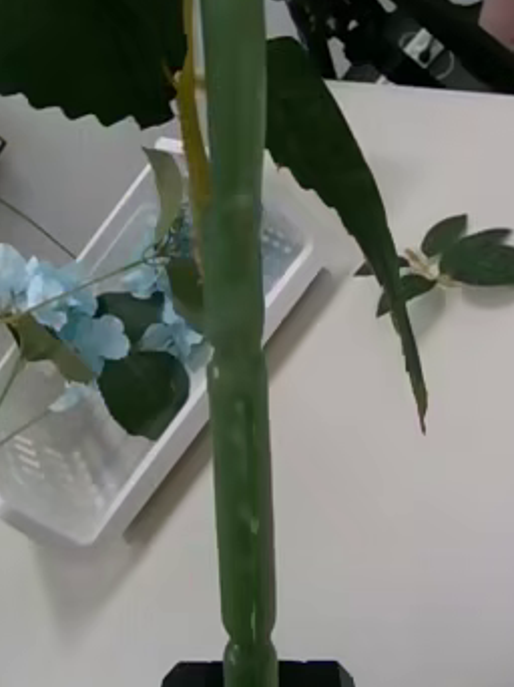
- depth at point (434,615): 46 cm.
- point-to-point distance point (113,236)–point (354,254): 30 cm.
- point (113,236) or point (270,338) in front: Point (270,338).
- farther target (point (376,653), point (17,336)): Point (17,336).
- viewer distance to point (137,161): 241 cm.
